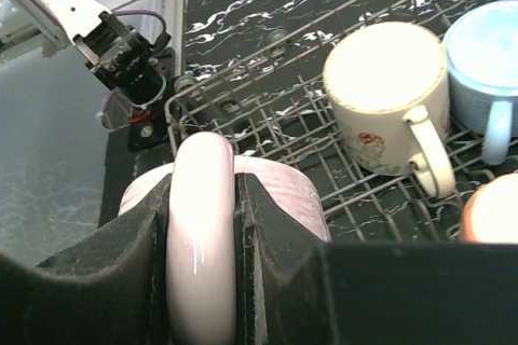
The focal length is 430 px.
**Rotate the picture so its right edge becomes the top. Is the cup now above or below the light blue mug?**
Below

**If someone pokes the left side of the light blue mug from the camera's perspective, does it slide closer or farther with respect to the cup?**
Farther

